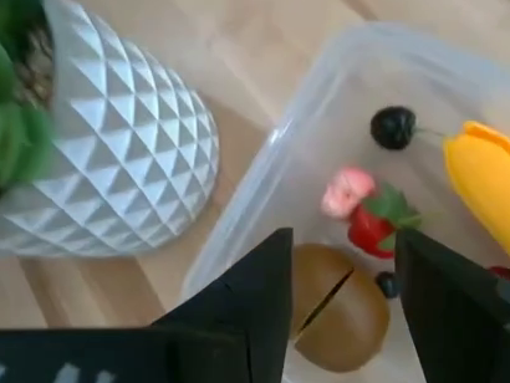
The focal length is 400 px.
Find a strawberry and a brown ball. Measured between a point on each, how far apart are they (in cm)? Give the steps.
Strawberry: at (382, 215), depth ≈ 20.1 cm
Brown ball: at (341, 309), depth ≈ 18.6 cm
Offset across the image ≈ 4.7 cm
Depth offset = 20.1 - 18.6 = 1.5 cm
Distance = sqrt(offset across the image^2 + depth offset^2) = sqrt(4.7^2 + 1.5^2) = 4.9 cm
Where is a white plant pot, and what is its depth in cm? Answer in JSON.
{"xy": [120, 197], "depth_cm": 19.1}
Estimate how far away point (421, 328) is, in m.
0.087
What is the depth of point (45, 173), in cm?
15.2
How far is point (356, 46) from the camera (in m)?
0.187
